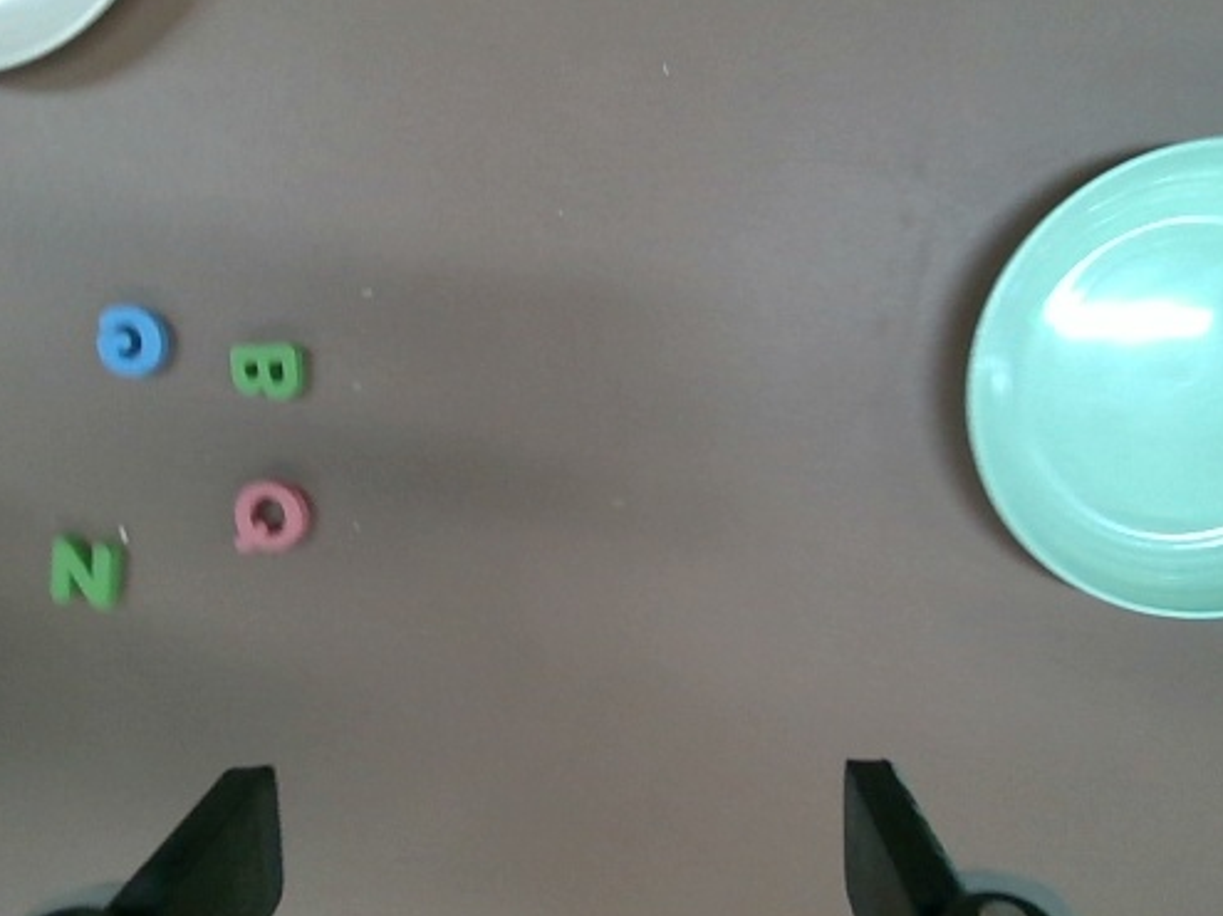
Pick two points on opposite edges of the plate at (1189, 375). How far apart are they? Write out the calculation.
Real span ≈ 19.5 cm
Edges: (1189, 144), (1189, 615)
Span in pixels = 615 − 144 = 471 px
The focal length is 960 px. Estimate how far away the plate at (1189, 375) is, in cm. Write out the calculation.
Distance = focal length × real span ÷ span in pixels = 960 × 19.5 ÷ 471 = 39.7 cm
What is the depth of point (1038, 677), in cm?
43.5
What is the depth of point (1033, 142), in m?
0.401
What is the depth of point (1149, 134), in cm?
39.7
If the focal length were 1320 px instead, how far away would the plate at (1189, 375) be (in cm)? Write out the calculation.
Distance = focal length × real span ÷ span in pixels = 1320 × 19.5 ÷ 471 = 54.6 cm
